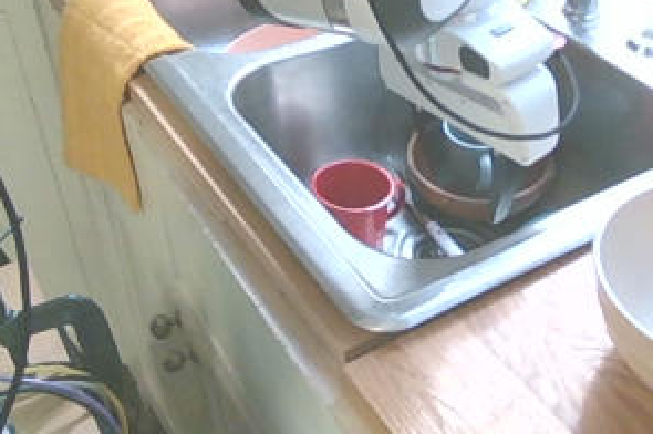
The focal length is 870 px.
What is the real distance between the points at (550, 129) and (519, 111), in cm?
3.9
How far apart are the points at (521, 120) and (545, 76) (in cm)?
4.1
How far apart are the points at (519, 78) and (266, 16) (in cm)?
19.9
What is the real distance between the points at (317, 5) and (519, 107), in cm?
17.6
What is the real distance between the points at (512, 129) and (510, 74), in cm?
5.7
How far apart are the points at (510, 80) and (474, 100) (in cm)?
5.8
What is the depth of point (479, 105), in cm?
72.2
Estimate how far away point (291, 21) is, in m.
0.64
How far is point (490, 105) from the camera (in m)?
0.71
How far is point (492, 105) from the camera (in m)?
0.71
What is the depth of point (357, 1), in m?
0.58
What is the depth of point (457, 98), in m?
0.74
